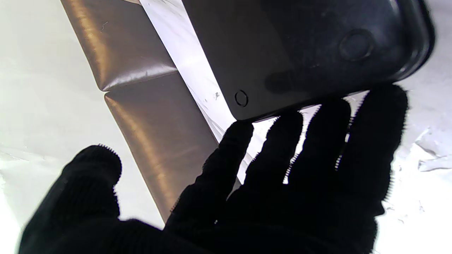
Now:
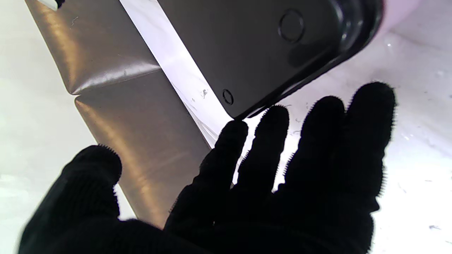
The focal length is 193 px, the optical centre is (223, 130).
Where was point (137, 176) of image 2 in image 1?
[154, 164]
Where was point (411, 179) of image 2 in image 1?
hidden
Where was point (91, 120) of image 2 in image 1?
[117, 113]
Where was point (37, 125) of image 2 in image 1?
[73, 116]
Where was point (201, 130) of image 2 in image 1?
[211, 128]
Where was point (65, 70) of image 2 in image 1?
[97, 69]
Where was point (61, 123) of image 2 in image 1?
[93, 115]
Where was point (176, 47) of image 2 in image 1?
[194, 54]
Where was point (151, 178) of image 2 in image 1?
[166, 167]
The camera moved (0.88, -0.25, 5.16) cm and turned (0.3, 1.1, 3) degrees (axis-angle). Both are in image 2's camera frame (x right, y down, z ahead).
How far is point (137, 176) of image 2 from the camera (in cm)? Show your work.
In image 1: (154, 164)
Lens distortion: small
Without the rotation = (154, 164) rotated by (-0.3, -1.1, -3) degrees = (152, 169)
Parallax in x = 152 − 137 = 15 px
Pixels from centre = 152 − 223 = -71 px
Depth = (focal length × move right − pixels from centre × move ahead) / parallax = (193 × 0.88 − (-71) × 5.16) / 15 = (169.84 − (-366.36)) / 15 = 536.2 / 15 = 35.7 cm
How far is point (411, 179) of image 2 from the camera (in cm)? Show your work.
In image 1: hidden, so can't triangulate
Depth ≈ 13.8 cm
